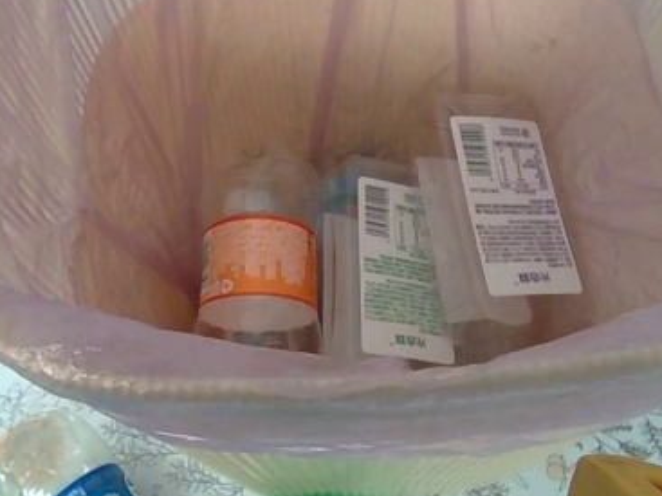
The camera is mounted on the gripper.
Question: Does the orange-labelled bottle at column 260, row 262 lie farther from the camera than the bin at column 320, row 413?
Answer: Yes

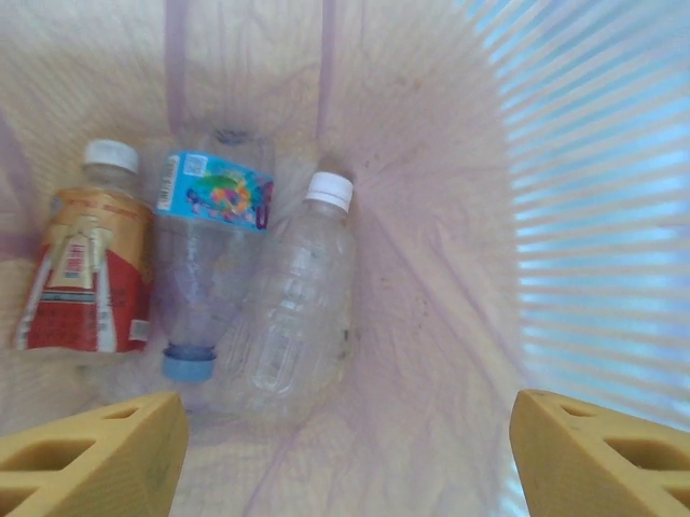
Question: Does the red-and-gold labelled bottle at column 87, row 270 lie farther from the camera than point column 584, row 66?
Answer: Yes

